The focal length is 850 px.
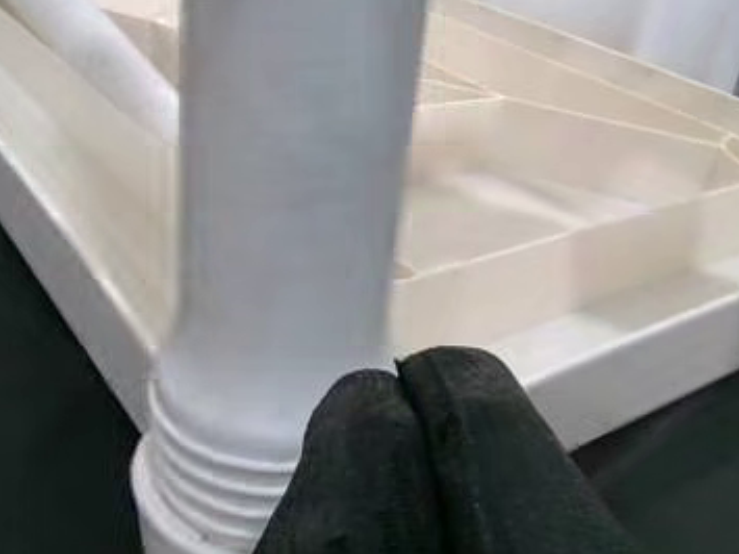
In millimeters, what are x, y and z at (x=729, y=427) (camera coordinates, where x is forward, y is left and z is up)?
(217, -93, -39)

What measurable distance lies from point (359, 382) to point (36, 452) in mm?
125

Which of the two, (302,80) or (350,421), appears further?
(302,80)

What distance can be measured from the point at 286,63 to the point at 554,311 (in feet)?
0.546

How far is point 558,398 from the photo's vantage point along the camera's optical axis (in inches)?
7.26

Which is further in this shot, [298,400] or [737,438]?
[737,438]

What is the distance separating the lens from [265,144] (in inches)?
4.00

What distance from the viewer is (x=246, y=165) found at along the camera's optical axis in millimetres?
103

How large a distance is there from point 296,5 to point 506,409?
49 mm

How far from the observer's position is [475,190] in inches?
13.07

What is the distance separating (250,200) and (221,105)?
0.039 ft

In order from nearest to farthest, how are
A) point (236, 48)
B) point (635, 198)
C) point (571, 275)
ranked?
1. point (236, 48)
2. point (571, 275)
3. point (635, 198)

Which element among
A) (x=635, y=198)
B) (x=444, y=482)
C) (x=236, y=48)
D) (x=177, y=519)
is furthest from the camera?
(x=635, y=198)

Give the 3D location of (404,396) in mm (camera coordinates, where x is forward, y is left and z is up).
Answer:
(85, -4, -12)

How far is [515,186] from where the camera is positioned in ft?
1.122

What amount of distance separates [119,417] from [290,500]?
0.439ft

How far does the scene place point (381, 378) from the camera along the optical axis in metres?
0.085

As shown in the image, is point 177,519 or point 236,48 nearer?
point 236,48

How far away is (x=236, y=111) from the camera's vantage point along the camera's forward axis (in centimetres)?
10.1

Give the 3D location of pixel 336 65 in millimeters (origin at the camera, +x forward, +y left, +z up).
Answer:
(97, 4, 24)

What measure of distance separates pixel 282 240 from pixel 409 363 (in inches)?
1.00

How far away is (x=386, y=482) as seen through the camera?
2.67 inches

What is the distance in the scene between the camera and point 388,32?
9.7 cm
